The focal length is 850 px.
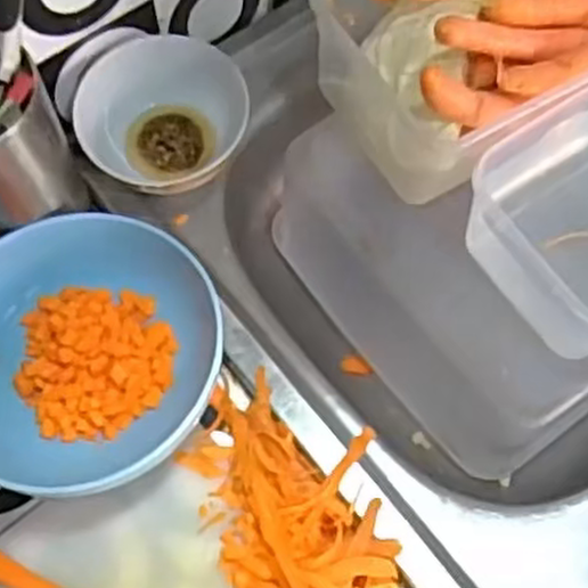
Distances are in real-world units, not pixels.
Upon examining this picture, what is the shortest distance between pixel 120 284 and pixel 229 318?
7.5 cm

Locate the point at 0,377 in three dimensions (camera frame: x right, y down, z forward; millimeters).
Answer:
(-183, 52, 542)

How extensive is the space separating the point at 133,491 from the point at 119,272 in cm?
14.0

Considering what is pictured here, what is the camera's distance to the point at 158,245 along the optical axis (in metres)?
0.553

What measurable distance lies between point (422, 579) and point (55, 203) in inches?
13.01

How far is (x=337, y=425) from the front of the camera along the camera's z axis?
0.554 m

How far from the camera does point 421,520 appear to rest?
535 mm

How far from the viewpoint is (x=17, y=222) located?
21.57 inches

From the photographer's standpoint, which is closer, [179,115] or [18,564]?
[18,564]

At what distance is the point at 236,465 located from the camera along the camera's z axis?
546 millimetres

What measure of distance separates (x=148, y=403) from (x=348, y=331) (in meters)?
0.183

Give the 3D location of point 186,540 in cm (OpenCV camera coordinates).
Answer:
(-6.7, 15.3, 53.5)

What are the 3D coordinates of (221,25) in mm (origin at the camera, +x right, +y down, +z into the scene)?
(-56, -207, 657)

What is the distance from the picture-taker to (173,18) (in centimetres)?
61.4

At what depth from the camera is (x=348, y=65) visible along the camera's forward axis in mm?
547

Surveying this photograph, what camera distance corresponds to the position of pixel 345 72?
1.832 feet

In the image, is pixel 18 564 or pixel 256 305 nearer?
pixel 18 564

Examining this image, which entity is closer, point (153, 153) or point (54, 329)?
point (54, 329)

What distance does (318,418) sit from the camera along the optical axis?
55.3 centimetres

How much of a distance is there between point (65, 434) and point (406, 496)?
218 mm

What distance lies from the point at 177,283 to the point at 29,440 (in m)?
0.132
